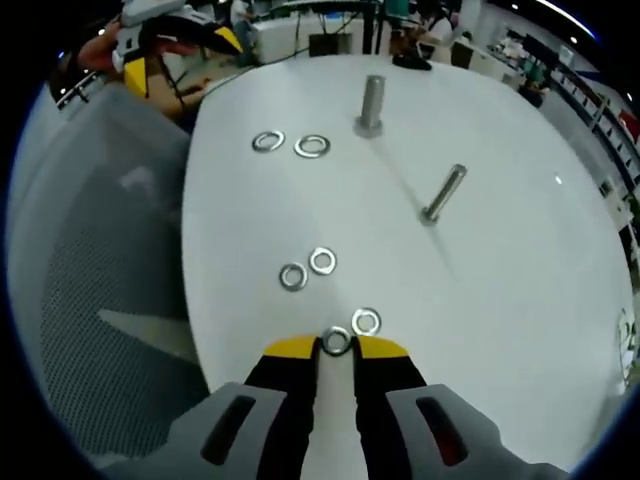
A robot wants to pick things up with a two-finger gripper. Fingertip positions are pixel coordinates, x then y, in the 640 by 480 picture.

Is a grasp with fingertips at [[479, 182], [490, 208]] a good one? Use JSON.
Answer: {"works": false, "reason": "misses"}

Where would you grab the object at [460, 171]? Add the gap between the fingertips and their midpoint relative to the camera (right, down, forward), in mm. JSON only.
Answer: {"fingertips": [[417, 209], [463, 187]], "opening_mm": 53, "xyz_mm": [82, -33, 131]}

